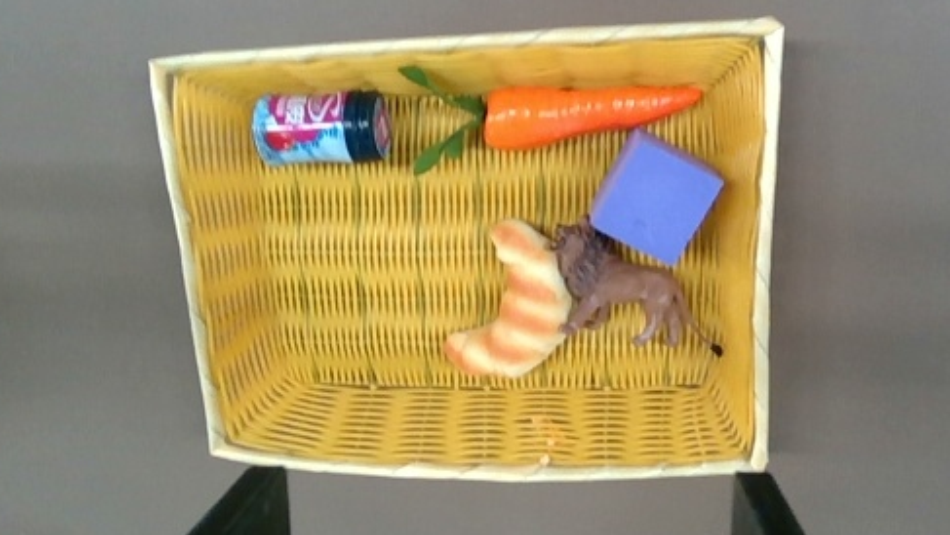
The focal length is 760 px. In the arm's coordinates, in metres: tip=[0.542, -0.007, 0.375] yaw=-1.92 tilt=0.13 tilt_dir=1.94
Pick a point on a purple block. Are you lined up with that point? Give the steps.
Purple block: pixel (656, 196)
Where the gripper would land: (592, 211)
Gap right in the picture ≈ 0.038 m
Gap up in the picture ≈ 0.010 m
Picture right, in the arm's axes = (cos(yaw), sin(yaw)) = (cos(-1.92), sin(-1.92)) = (-0.342, -0.940)
Picture up, in the arm's axes = (-sin(yaw), cos(yaw)) = (0.940, -0.342)
Move = gap right * picture right + gap up * picture up = 0.038 * (-0.342, -0.940) + 0.010 * (0.940, -0.342) = (-0.004, -0.039) m
Target = tip + move = (0.542, -0.007) + (-0.004, -0.039) = (0.538, -0.046) m
Length of the move = sqrt((-0.004)^2 + (-0.039)^2) = 0.039 m
Lined up (within 0.02 m)? 0.039 >= 0.02, so no
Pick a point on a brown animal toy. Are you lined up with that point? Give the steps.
Brown animal toy: pixel (599, 280)
Where the gripper would land: (592, 211)
Gap right in the picture ≈ 0.002 m
Gap up in the picture ≈ -0.052 m
Picture right, in the arm's axes = (cos(yaw), sin(yaw)) = (cos(-1.92), sin(-1.92)) = (-0.342, -0.940)
Picture up, in the arm's axes = (-sin(yaw), cos(yaw)) = (0.940, -0.342)
Move = gap right * picture right + gap up * picture up = 0.002 * (-0.342, -0.940) + (-0.052) * (0.940, -0.342) = (-0.050, 0.016) m
Target = tip + move = (0.542, -0.007) + (-0.050, 0.016) = (0.492, 0.009) m
Length of the move = sqrt((-0.050)^2 + 0.016^2) = 0.052 m
Lined up (within 0.02 m)? 0.052 >= 0.02, so no
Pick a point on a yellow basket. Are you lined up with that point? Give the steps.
Yellow basket: pixel (332, 278)
Where the gripper would land: (592, 211)
Gap right in the picture ≈ -0.195 m
Gap up in the picture ≈ -0.063 m
Picture right, in the arm's axes = (cos(yaw), sin(yaw)) = (cos(-1.92), sin(-1.92)) = (-0.342, -0.940)
Picture up, in the arm's axes = (-sin(yaw), cos(yaw)) = (0.940, -0.342)
Move = gap right * picture right + gap up * picture up = -0.195 * (-0.342, -0.940) + (-0.063) * (0.940, -0.342) = (0.007, 0.205) m
Target = tip + move = (0.542, -0.007) + (0.007, 0.205) = (0.549, 0.198) m
Length of the move = sqrt(0.007^2 + 0.205^2) = 0.205 m
Lined up (within 0.02 m)? 0.205 >= 0.02, so no
